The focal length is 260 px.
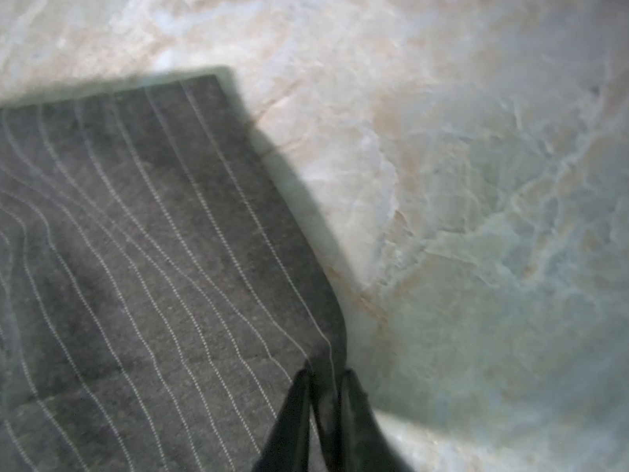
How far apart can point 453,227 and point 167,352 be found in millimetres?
107

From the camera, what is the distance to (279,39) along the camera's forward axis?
0.097 metres

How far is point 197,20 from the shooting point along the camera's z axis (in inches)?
4.01

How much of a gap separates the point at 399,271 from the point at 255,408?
68 mm

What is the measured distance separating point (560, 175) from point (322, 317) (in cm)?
9.0

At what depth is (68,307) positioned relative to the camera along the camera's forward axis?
0.093 meters

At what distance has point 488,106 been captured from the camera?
3.40 inches

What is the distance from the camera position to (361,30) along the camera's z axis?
0.303ft

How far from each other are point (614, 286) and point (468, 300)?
0.045 meters

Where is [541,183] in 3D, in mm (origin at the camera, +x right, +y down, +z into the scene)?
(75, -16, 85)

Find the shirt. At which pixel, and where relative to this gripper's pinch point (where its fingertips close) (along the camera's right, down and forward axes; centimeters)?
(140, 266), offset (-6.1, -4.0, -0.3)

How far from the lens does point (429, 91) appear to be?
8.9 cm

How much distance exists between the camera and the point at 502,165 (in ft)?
0.284

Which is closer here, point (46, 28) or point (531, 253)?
point (531, 253)

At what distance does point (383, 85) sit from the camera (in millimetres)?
92

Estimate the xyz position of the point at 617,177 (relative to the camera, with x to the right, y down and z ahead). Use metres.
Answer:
(0.097, -0.018, 0.081)
